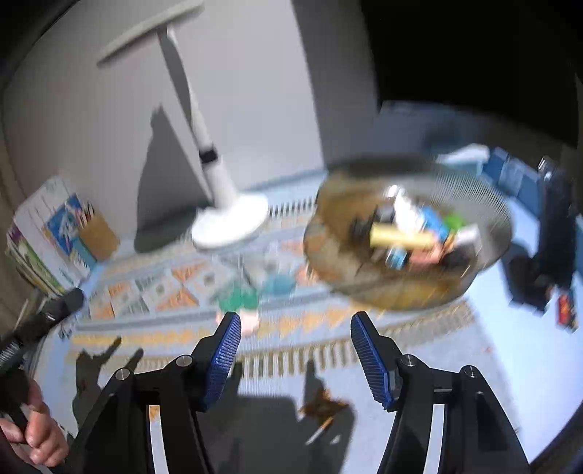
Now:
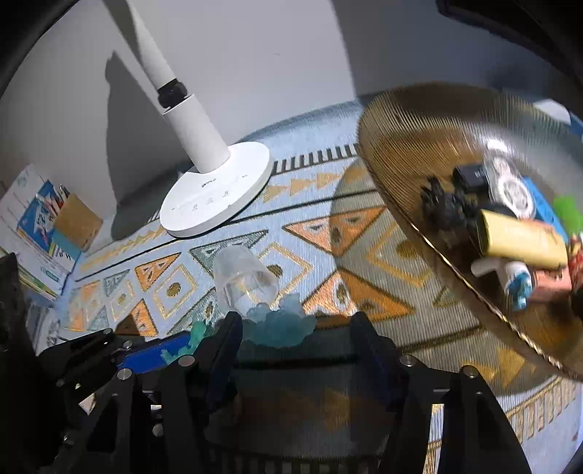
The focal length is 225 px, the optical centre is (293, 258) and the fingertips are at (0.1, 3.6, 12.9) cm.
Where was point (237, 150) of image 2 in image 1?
[244, 195]
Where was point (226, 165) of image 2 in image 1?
[238, 205]
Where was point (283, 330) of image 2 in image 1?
[282, 285]
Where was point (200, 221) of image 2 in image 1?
[225, 240]
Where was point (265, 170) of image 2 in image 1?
[266, 210]
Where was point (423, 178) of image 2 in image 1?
[355, 215]
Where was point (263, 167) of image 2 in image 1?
[265, 208]
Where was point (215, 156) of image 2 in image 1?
[231, 198]
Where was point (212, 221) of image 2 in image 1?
[232, 240]
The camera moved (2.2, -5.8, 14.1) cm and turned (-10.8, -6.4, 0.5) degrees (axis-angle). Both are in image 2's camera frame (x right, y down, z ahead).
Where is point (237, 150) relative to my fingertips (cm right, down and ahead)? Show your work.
Same point in image 1: (244, 195)
Lens distortion: too large to triangulate
Depth: about 26.5 cm
Right of the camera: about -7.4 cm
Down from the camera: about -14.2 cm
Offset = (right, down, depth) - fingertips = (-7.4, -14.2, 26.5) - (0.1, 3.6, 12.9) = (-7.5, -17.8, 13.6) cm
If I closed now, would that point be between the fingertips? no
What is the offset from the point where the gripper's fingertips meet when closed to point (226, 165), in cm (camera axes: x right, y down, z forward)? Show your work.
Same point in image 1: (238, 205)
Lens distortion: too large to triangulate
Depth: about 24.8 cm
Right of the camera: about -8.2 cm
Down from the camera: about -11.2 cm
Offset = (right, down, depth) - fingertips = (-8.2, -11.2, 24.8) - (0.1, 3.6, 12.9) = (-8.3, -14.8, 11.9) cm
If I closed now, would that point be between the fingertips? no
